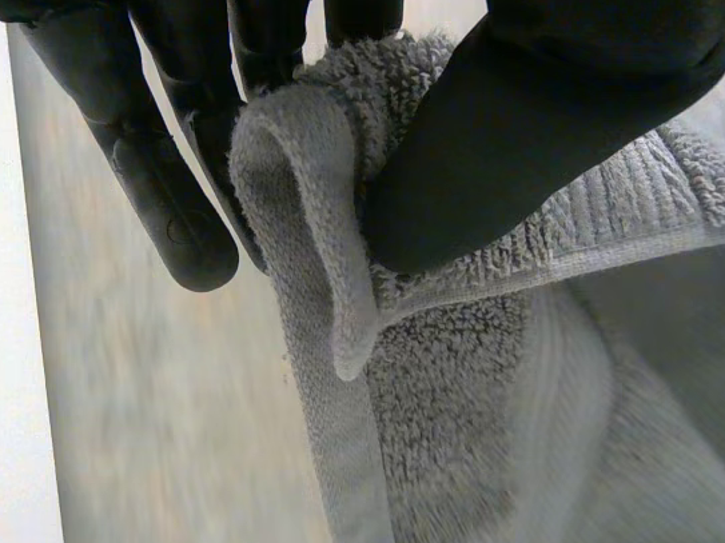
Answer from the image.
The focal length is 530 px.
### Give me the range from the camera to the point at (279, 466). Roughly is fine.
0.54 meters

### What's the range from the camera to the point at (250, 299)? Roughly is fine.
0.56 meters

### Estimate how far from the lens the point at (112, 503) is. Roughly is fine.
0.53 meters

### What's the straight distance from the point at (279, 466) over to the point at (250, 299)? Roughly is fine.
0.18 meters

